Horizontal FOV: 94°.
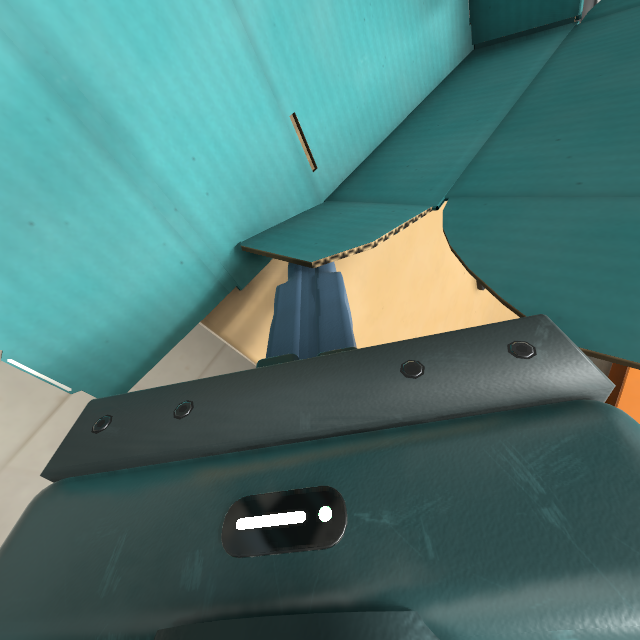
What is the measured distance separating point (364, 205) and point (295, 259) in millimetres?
68

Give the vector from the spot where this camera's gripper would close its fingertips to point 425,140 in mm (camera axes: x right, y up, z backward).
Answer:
(73, 90, -45)

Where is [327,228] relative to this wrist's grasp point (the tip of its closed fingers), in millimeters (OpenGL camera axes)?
(7, 18, 0)

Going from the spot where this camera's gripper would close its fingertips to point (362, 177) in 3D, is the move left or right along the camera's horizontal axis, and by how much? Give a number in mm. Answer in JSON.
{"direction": "right", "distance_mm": 31}

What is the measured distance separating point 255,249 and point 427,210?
87 millimetres

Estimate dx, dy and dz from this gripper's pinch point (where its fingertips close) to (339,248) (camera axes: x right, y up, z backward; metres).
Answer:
(0.012, 0.002, 0.023)

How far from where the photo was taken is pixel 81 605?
0.042 metres

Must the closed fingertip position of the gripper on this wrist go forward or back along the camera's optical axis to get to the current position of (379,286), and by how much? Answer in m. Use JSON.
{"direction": "forward", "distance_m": 0.126}

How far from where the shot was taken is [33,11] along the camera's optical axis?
0.092 meters

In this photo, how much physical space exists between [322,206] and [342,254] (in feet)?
0.244

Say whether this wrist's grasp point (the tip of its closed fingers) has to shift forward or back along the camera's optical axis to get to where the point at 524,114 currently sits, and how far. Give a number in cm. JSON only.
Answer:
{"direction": "forward", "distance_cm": 1.9}

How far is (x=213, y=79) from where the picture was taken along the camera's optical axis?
0.430 ft

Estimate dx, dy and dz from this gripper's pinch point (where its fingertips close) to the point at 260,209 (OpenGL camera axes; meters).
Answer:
(-0.030, 0.033, -0.014)

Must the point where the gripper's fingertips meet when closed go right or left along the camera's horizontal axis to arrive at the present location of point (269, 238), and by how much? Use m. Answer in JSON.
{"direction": "left", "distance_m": 0.023}

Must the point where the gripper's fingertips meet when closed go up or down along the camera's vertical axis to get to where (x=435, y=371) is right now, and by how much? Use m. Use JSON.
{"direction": "down", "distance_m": 0.038}

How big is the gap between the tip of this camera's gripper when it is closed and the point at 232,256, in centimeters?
4.5

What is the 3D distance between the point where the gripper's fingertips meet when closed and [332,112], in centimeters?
10.4

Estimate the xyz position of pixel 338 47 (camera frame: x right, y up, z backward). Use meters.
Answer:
(0.011, 0.158, -0.172)

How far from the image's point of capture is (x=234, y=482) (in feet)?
0.165

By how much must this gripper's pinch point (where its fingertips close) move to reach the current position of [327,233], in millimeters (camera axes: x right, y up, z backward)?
(7, 14, 6)
